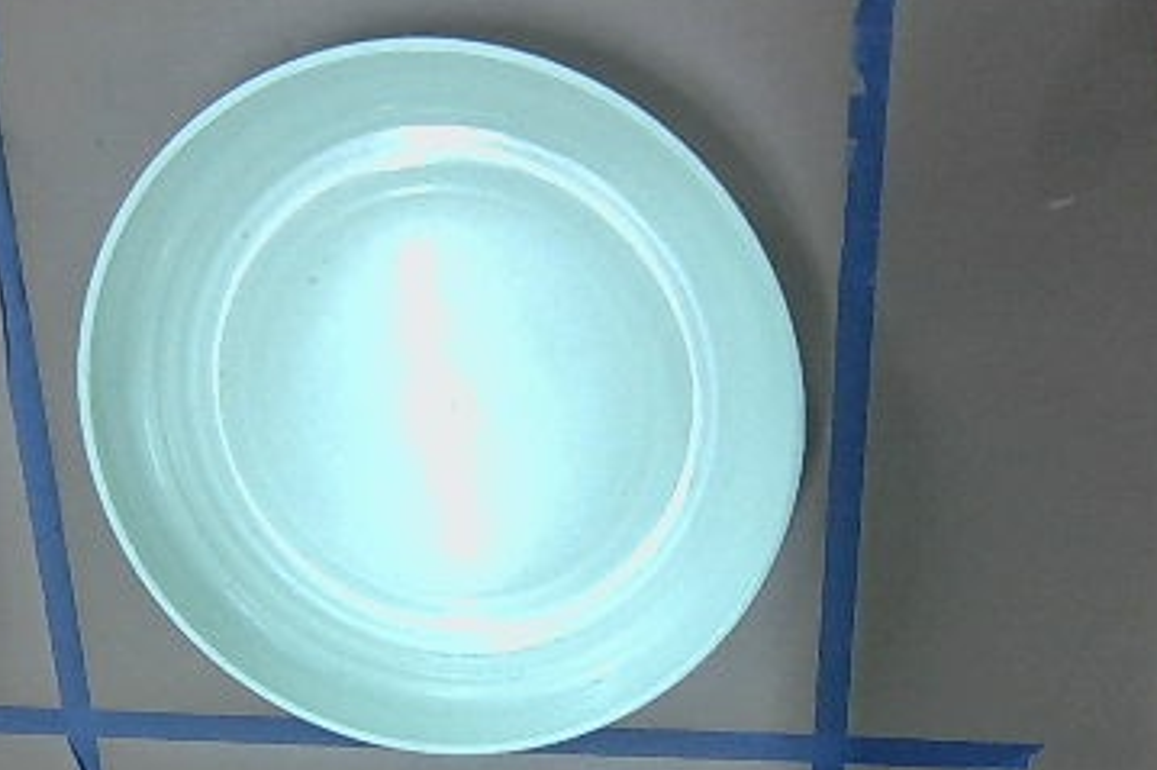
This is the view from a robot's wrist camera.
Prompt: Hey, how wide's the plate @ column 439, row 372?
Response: 194 millimeters

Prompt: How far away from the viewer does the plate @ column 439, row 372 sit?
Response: 416 millimeters

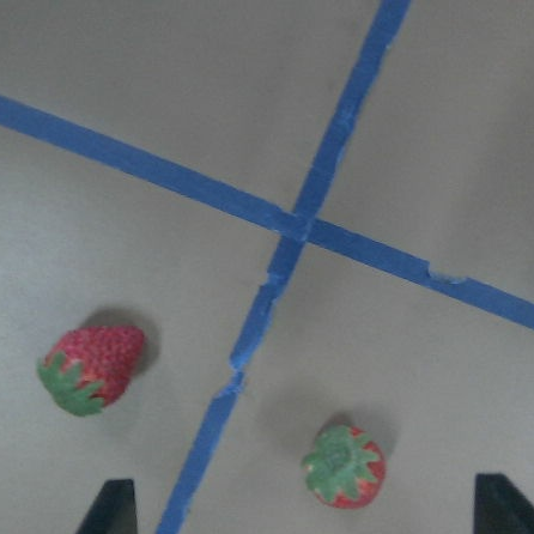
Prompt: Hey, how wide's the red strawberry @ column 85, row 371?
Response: 38 millimeters

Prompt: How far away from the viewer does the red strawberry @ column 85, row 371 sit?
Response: 193 millimeters

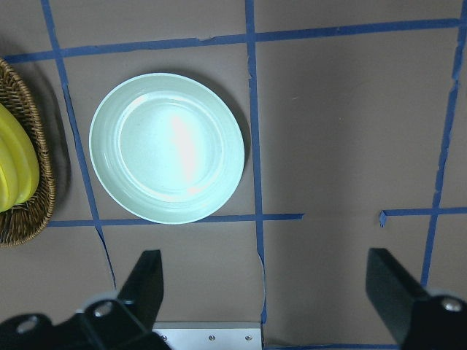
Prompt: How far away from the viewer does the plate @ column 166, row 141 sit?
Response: 441 millimeters

